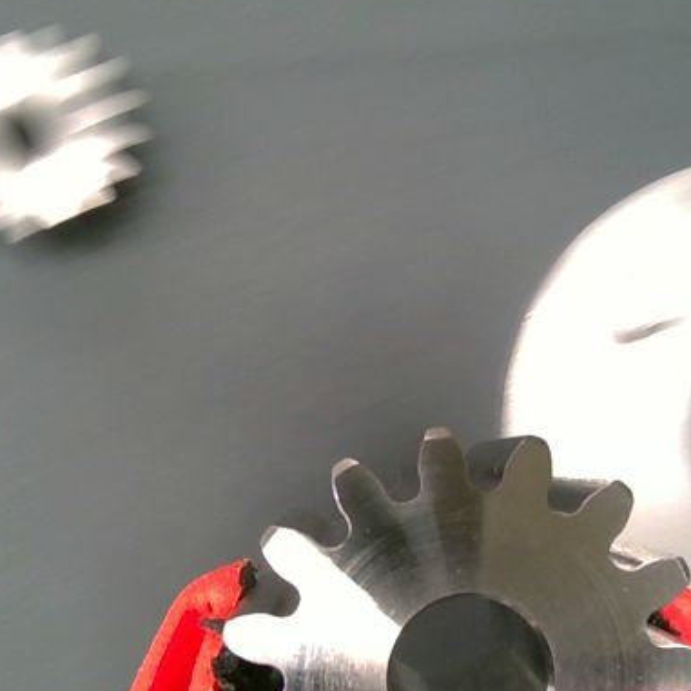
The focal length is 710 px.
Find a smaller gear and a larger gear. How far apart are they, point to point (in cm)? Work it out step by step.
Smaller gear: at (22, 135), depth ≈ 16.6 cm
Larger gear: at (477, 657), depth ≈ 7.4 cm
Offset in the image plane ≈ 13.1 cm
Depth offset = 16.6 - 7.4 = 9.2 cm
Total distance = √(offset in the image plane² + depth offset²) = √(13.1² + 9.2²) = 16.0 cm
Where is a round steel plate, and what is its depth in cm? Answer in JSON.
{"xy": [633, 338], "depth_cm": 18.7}
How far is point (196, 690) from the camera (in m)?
0.073
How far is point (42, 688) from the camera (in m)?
0.176
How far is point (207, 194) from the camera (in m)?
0.179
